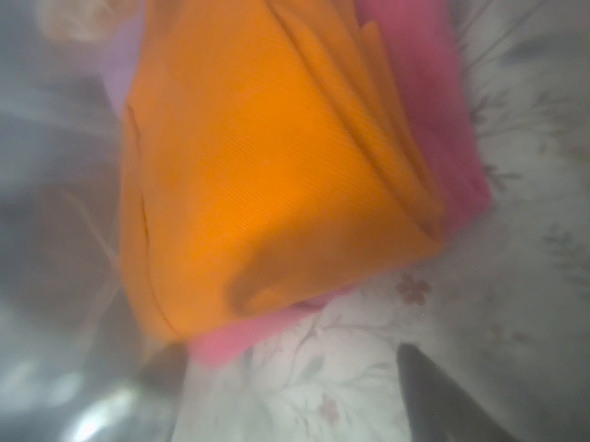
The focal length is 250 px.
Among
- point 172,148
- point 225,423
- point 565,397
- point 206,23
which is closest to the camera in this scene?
point 565,397

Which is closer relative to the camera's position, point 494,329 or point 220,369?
point 494,329

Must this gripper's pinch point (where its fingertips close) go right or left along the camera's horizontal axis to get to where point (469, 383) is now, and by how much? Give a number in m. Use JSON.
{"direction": "right", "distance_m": 0.068}

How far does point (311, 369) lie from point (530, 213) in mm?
137

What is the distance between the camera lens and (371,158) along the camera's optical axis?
0.08 m

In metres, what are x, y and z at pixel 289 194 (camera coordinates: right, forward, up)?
(-0.002, 0.091, 0.009)

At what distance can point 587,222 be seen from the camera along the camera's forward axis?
0.256 feet

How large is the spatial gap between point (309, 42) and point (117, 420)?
4.71 inches

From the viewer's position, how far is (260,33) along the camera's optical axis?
0.324 ft

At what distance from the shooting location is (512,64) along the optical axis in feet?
0.31

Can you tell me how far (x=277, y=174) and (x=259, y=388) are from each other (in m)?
0.18

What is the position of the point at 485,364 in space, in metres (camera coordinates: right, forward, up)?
(0.072, 0.094, -0.050)

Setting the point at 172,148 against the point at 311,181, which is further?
the point at 172,148

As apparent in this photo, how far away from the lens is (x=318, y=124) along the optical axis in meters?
0.08

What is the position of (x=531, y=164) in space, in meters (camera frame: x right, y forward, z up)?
(0.085, 0.088, 0.019)

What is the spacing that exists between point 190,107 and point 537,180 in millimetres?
155

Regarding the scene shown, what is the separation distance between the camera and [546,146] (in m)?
0.09

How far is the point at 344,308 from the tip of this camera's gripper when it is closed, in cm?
5.5

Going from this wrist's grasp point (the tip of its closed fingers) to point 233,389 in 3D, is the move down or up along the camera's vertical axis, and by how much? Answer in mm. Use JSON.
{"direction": "down", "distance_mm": 96}

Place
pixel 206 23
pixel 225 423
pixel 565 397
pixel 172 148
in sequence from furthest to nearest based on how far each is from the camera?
pixel 225 423 → pixel 172 148 → pixel 206 23 → pixel 565 397

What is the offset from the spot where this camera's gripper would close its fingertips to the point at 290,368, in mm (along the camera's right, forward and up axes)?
(-4, 79, -47)

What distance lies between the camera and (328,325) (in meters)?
0.15

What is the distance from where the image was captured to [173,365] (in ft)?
0.29

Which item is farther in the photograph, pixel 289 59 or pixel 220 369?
pixel 220 369

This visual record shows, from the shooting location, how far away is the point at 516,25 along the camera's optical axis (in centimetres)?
9.4

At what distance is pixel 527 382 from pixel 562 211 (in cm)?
5.5
